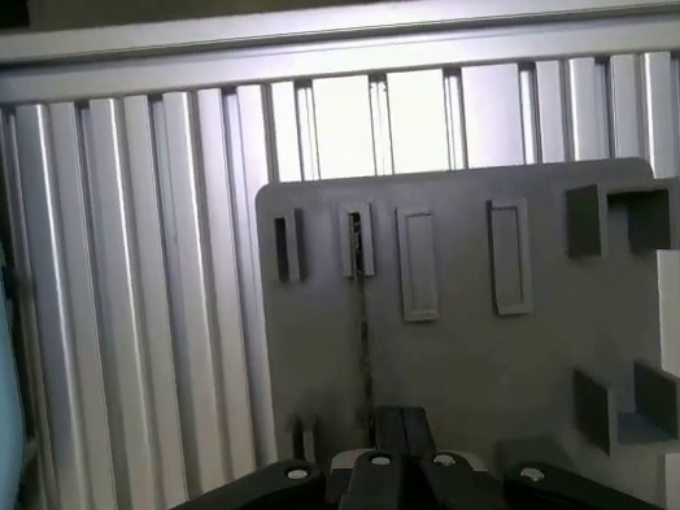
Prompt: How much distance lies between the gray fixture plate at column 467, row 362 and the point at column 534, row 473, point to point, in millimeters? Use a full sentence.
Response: In the real scene, the gray fixture plate at column 467, row 362 and the point at column 534, row 473 are separated by 169 millimeters, point to point.

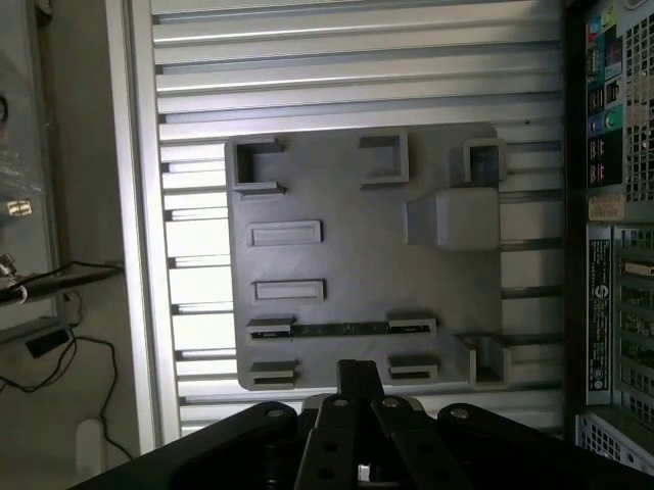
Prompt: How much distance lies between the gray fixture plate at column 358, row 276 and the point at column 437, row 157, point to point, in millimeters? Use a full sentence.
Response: In the real scene, the gray fixture plate at column 358, row 276 and the point at column 437, row 157 are separated by 114 millimeters, point to point.

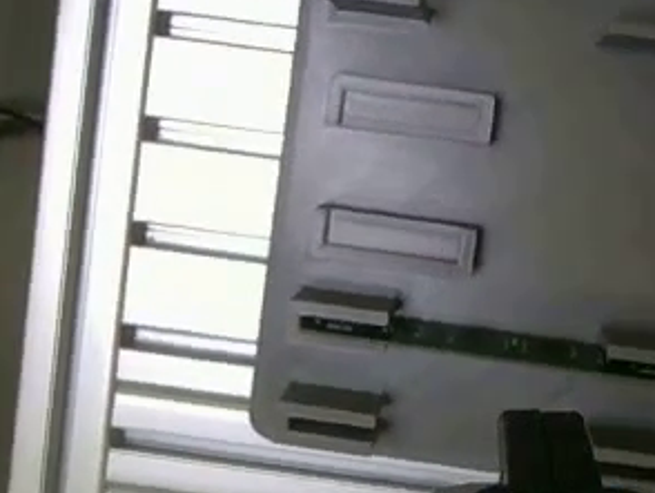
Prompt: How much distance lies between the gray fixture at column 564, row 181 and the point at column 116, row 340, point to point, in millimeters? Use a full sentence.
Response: In the real scene, the gray fixture at column 564, row 181 and the point at column 116, row 340 are separated by 180 millimeters, point to point.

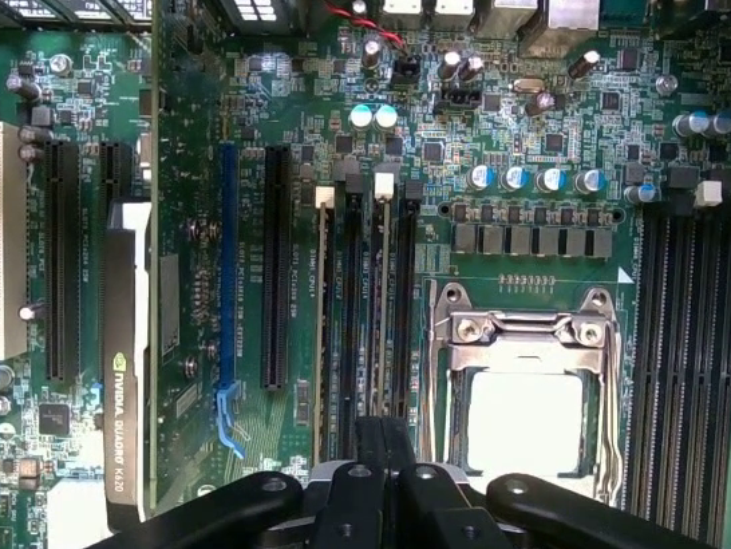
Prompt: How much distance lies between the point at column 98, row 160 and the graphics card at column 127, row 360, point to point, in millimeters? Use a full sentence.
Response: In the real scene, the point at column 98, row 160 and the graphics card at column 127, row 360 are separated by 101 millimeters, point to point.

